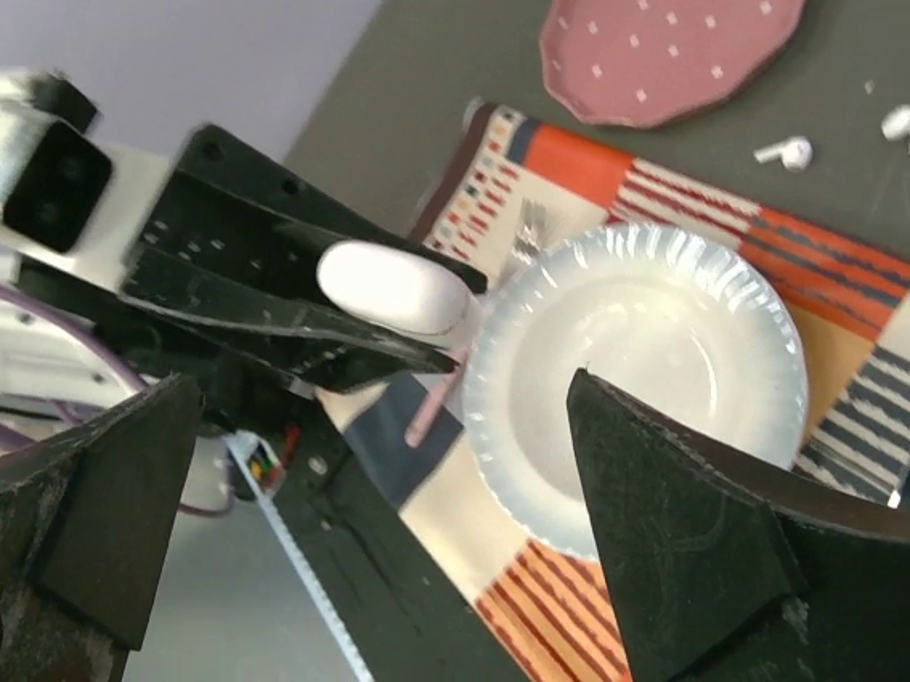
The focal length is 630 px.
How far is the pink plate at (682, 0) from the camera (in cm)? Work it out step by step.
Actual size ≈ 19.1 cm
Opposite edges: (548, 20), (798, 20)
Size in the image = 798 − 548 = 250 px
Distance = focal length × actual size / size in the image = 630 × 19.1 / 250 = 48.1 cm
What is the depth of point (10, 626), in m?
0.075
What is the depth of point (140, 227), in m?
0.237
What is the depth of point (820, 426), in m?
0.338
